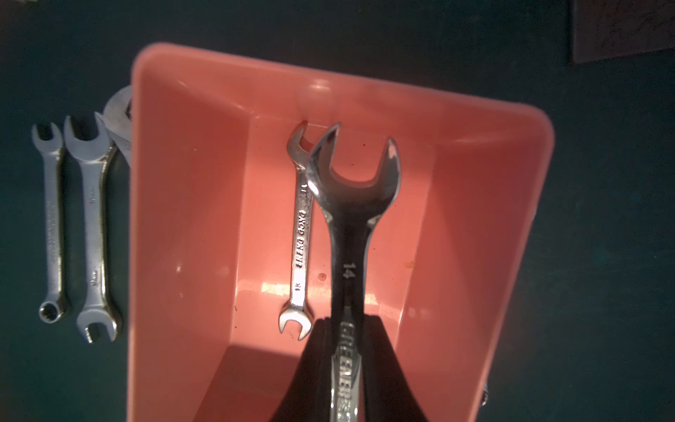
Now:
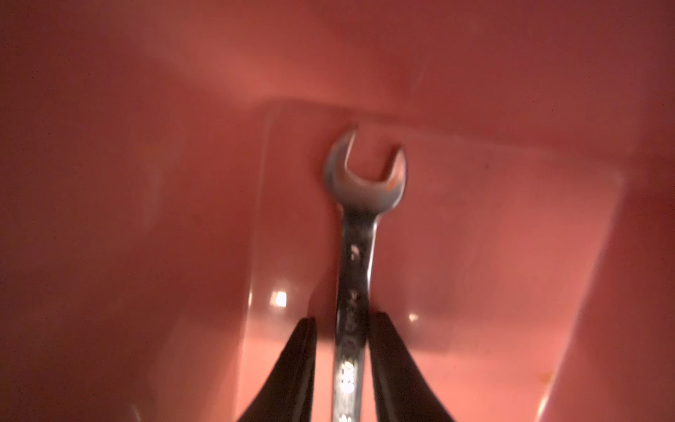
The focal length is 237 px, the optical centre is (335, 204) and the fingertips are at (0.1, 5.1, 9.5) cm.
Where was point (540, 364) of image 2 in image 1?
[405, 258]
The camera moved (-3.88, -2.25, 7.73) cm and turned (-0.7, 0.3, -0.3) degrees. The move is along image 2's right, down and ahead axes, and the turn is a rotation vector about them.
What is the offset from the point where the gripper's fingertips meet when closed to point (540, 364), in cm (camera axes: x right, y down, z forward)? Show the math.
Same point in image 1: (405, 258)
Lens distortion: small
With the camera's turn undone = (405, 258) rotated by (0.7, -0.3, 0.3) degrees = (403, 255)
Parallax in x = 403 - 540 = -137 px
Pixels from centre = 403 - 335 = 68 px
Depth = (focal length × move right - pixels from centre × move ahead) / parallax = (237 × (-3.88) - 68 × 7.73) / (-137) = (-919.56 - 525.64) / (-137) = -1445.2 / (-137) = 10.5 cm
Right of the camera ≈ 9.1 cm
Down from the camera ≈ 6.6 cm
Offset = (right, down, depth) - fingertips = (9.1, 6.6, 10.5) - (0.1, 5.1, 9.5) = (9.0, 1.5, 1.0) cm
Is that point where the fingertips would close? no
